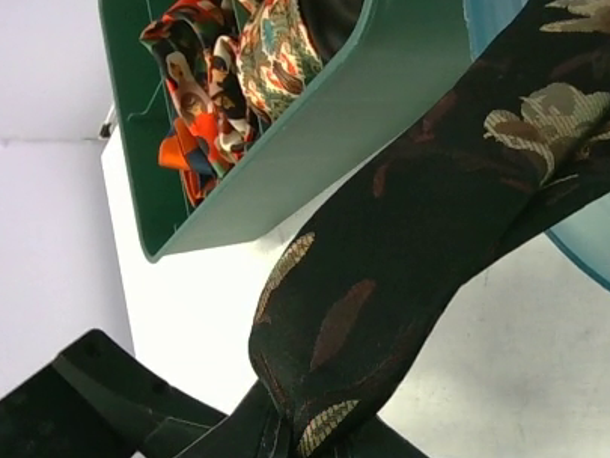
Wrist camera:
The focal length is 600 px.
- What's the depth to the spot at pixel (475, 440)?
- ~27 centimeters
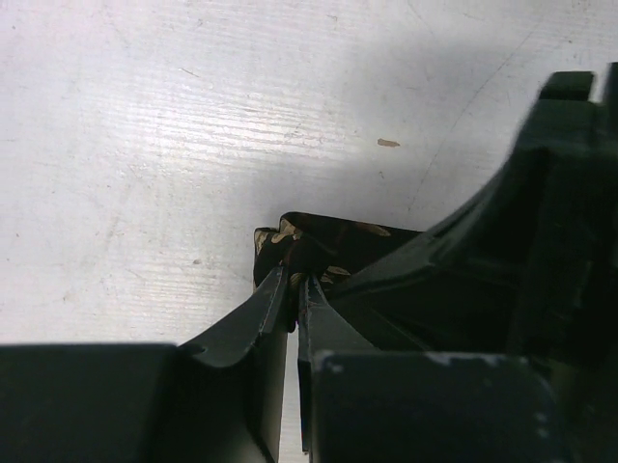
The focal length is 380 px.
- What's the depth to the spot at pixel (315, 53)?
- ~20 centimeters
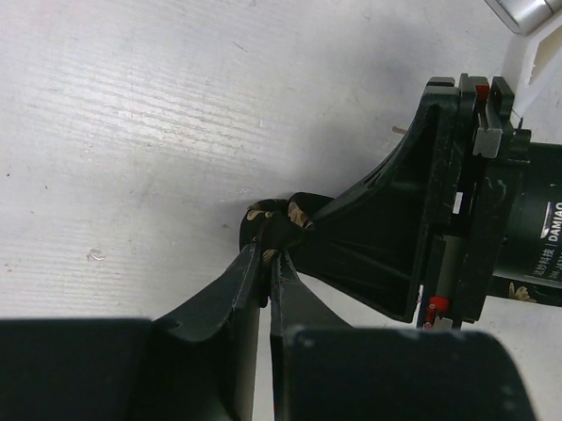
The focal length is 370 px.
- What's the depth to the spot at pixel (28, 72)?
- ~18 centimeters
